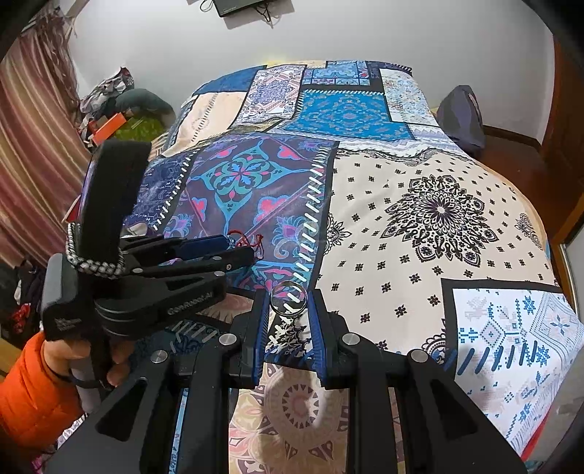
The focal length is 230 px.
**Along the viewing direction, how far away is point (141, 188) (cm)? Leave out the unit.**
32.6

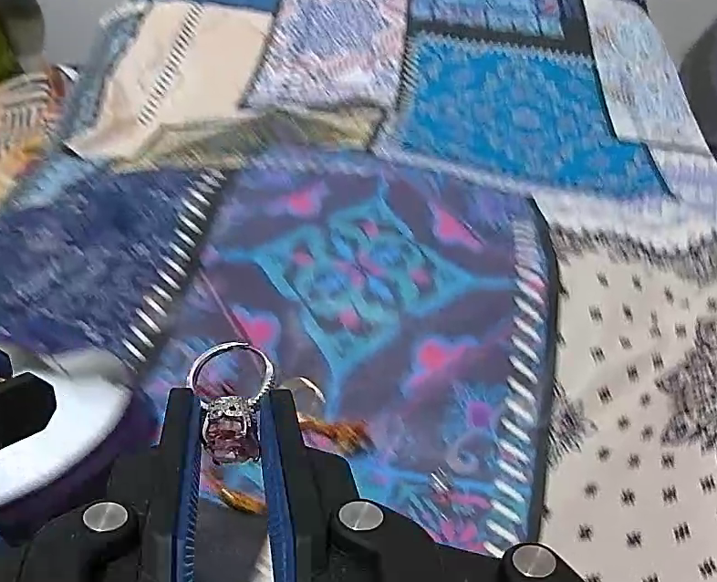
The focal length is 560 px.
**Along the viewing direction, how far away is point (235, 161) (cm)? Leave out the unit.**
37.4

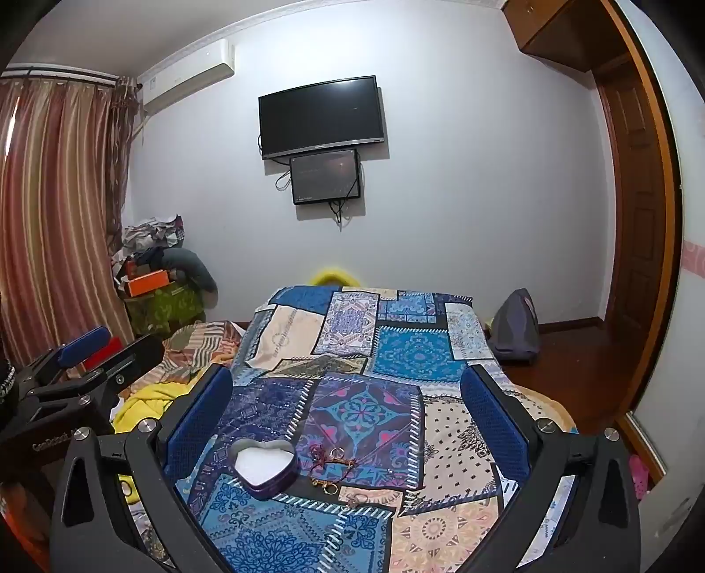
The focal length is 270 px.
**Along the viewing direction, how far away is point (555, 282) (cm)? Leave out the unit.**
145.6

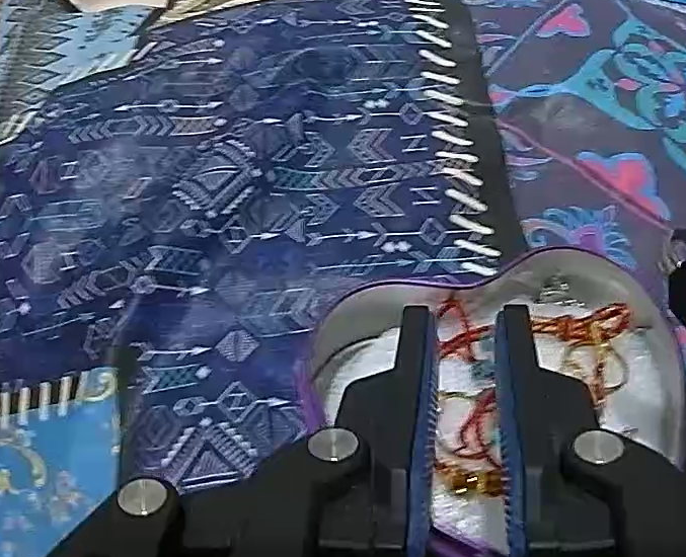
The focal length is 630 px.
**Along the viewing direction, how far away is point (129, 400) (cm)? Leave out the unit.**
18.1

